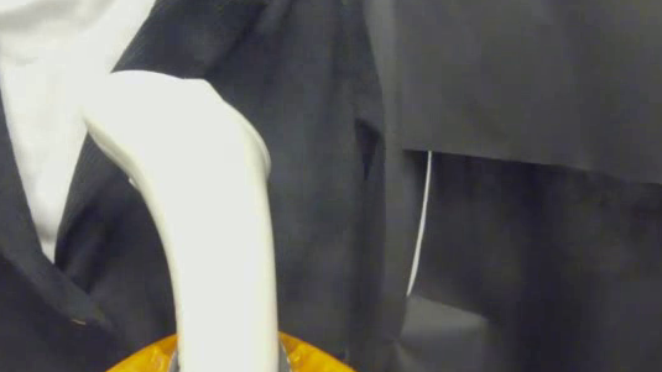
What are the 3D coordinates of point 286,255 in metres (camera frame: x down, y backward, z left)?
(0.050, -0.248, 0.027)

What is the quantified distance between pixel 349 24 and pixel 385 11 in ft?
2.161

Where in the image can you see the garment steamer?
(212, 247)

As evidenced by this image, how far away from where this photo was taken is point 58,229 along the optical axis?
177mm

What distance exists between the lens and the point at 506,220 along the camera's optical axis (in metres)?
0.703

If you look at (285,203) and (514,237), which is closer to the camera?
(285,203)

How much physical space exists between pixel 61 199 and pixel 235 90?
127mm

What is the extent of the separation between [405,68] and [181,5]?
672 mm

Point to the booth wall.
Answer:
[583,11]

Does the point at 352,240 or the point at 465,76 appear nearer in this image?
the point at 352,240

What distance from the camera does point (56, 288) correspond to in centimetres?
16.3

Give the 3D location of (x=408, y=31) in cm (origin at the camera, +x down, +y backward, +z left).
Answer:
(-36.9, -78.2, -18.3)

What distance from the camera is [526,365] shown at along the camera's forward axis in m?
0.658

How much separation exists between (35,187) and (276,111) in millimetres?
154

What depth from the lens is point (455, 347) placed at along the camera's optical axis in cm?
81.6

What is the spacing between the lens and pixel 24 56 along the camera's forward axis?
16.7cm

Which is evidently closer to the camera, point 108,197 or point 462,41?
point 108,197

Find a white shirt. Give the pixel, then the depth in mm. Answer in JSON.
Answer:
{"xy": [52, 88], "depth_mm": 178}

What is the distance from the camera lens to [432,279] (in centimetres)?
88.2

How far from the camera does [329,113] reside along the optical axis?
0.856 feet
